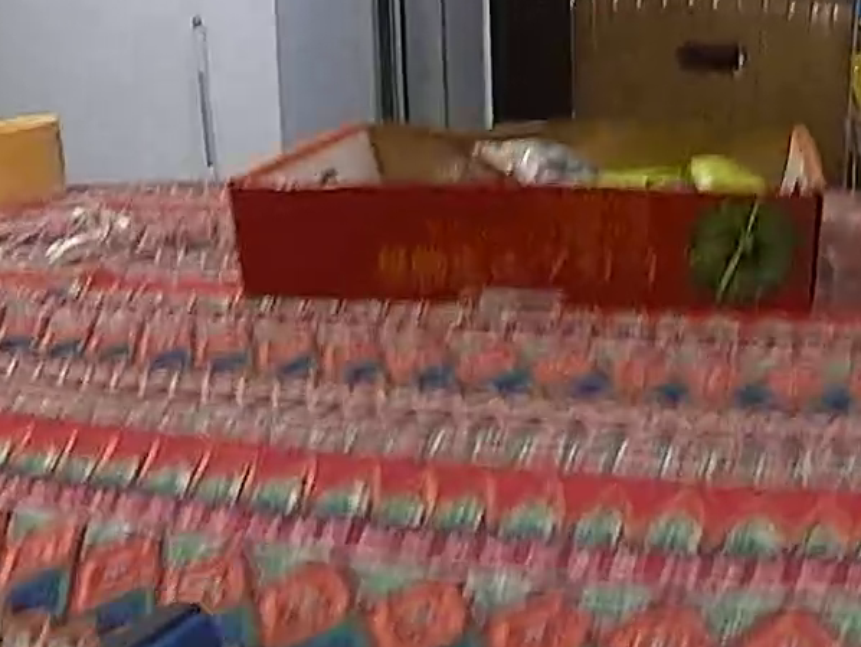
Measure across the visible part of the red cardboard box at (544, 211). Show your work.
Physical size ≈ 32.7 cm
Edge pixels: (230, 201), (820, 221)
Size in the image = √((820 − 230)² + (221 − 201)²) = 590 px
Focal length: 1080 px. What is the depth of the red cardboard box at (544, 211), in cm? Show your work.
Distance from the camera = focal length × physical size / size in the image = 1080 × 32.7 / 590 = 59.9 cm
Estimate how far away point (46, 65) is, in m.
3.038
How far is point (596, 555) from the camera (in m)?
0.341
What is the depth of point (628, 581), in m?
0.326
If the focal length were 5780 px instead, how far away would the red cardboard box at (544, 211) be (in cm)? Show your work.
Distance from the camera = focal length × physical size / size in the image = 5780 × 32.7 / 590 = 320.3 cm
